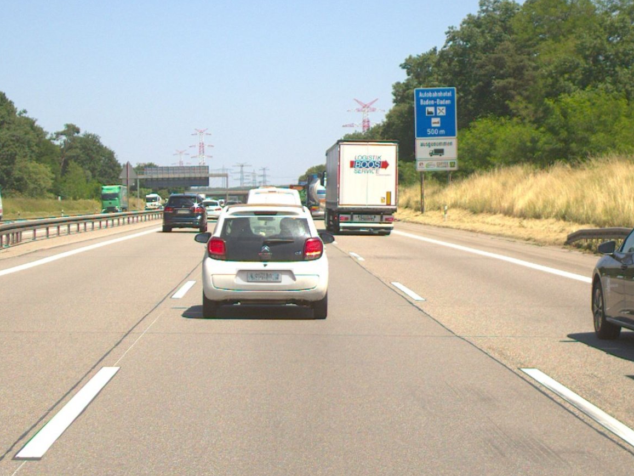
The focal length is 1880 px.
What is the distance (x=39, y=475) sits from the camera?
1037cm

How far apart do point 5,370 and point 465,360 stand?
448 centimetres

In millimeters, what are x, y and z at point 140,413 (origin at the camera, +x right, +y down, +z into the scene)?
(-1260, 1243, 13381)

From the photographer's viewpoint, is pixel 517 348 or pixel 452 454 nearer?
pixel 452 454

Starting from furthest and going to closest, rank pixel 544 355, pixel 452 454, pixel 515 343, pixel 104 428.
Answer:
pixel 515 343 → pixel 544 355 → pixel 104 428 → pixel 452 454

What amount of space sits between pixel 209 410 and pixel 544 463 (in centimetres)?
335

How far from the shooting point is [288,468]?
10795 mm

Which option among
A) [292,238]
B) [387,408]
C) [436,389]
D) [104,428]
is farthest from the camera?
[292,238]

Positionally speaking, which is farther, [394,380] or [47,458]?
[394,380]

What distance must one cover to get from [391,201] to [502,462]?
223ft

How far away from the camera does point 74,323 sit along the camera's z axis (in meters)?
22.6

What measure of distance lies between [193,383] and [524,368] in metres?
3.35

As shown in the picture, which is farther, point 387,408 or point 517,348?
point 517,348

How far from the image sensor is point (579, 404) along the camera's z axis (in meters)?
14.4

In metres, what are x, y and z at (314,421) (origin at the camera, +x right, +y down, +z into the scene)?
(-0.02, 1.27, 13.07)

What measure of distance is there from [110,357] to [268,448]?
667 cm

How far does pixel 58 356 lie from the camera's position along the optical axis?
18028 mm

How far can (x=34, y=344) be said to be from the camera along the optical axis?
19482 mm

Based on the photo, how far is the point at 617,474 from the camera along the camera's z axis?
35.6ft

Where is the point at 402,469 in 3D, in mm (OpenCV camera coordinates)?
(495, 1326, 10871)

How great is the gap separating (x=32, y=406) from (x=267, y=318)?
33.6ft

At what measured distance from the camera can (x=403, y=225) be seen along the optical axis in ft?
260

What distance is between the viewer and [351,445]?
11.6 metres
